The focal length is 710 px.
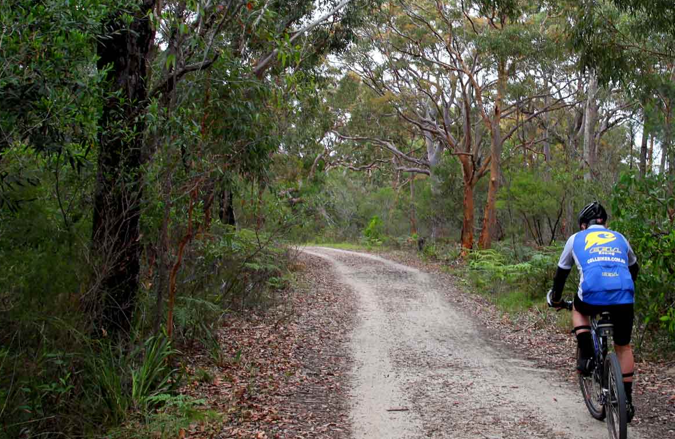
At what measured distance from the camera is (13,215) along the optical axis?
5.90m

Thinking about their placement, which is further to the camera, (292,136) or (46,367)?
(292,136)

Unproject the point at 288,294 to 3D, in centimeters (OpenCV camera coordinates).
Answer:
(-95, 151, 1444)

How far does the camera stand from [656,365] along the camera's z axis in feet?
24.5

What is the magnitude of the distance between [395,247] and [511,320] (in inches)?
888

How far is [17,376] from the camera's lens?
214 inches

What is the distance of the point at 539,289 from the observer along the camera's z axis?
535 inches

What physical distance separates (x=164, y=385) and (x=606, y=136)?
33.0 meters

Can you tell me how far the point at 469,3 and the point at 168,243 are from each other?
14.8 meters

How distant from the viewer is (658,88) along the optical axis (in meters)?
9.69

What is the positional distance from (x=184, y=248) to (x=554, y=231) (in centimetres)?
2345

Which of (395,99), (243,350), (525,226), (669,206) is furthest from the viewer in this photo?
(525,226)

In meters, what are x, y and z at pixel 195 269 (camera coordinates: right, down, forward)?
(-1.62, 0.58, 8.37)

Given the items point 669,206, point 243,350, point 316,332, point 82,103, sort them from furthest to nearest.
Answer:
point 316,332, point 243,350, point 669,206, point 82,103

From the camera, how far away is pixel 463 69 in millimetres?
23316

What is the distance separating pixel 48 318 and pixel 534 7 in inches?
730

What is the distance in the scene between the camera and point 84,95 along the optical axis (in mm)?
5412

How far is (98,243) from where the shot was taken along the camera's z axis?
656 cm

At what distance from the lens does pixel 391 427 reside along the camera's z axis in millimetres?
5853

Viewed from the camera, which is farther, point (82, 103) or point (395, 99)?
point (395, 99)

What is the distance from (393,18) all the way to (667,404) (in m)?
20.9

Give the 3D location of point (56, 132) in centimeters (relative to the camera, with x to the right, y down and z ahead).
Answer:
(-204, -64, 539)

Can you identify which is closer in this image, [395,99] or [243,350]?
[243,350]
